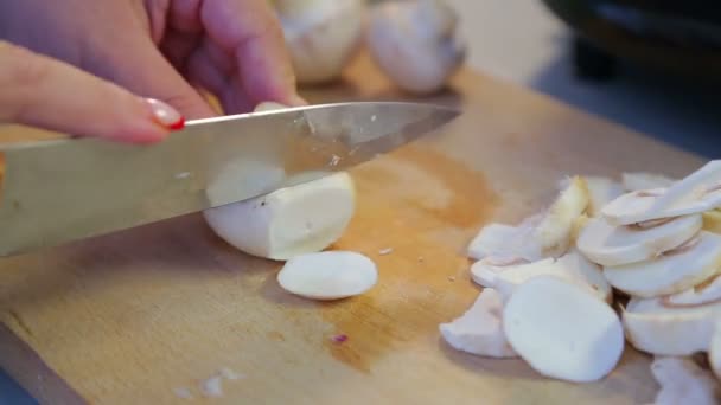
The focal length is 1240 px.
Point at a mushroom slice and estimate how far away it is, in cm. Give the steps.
Position in the image: (543, 268)
Edges: (471, 274), (603, 275)
Size in the image = √((603 − 471)² + (275 − 274)²) = 132 px
Actual size ≈ 4.3 cm
Depth = focal length × actual size ÷ size in the image = 1240 × 4.3 ÷ 132 = 40.4 cm
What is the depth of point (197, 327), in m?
0.402
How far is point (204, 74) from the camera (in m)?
0.507
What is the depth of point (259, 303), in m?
0.414
